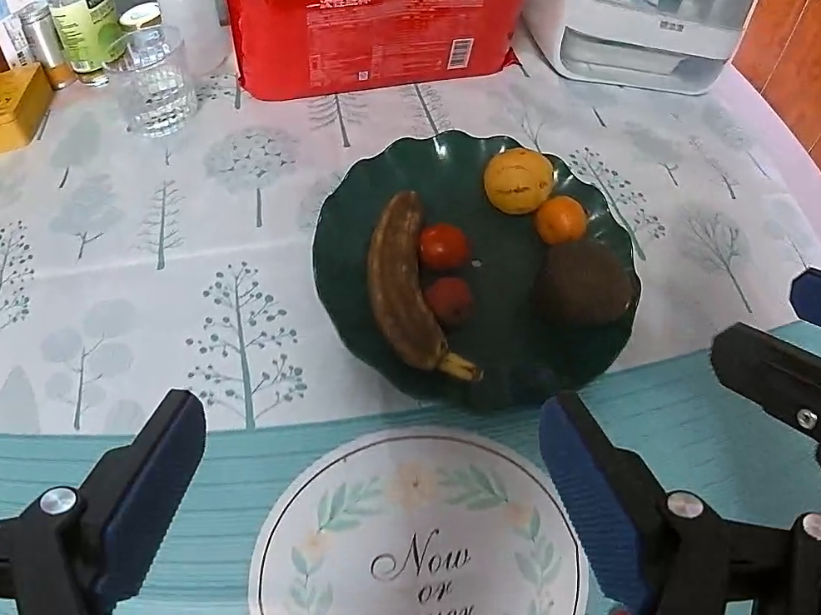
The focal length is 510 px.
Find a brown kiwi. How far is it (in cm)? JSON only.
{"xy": [586, 280], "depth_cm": 30.6}
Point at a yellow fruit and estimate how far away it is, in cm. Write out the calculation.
Pixel: (517, 181)
Endpoints: (508, 214), (527, 149)
Apparent size = √((527 − 508)² + (214 − 149)²) = 68 px
Physical size ≈ 5.2 cm
Depth = focal length × physical size / apparent size = 510 × 5.2 / 68 = 39.0 cm
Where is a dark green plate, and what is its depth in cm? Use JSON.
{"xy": [345, 234], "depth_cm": 36.5}
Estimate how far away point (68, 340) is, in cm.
33.6
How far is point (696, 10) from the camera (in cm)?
41.4
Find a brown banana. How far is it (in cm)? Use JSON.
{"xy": [400, 284], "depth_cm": 32.5}
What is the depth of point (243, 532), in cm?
26.9
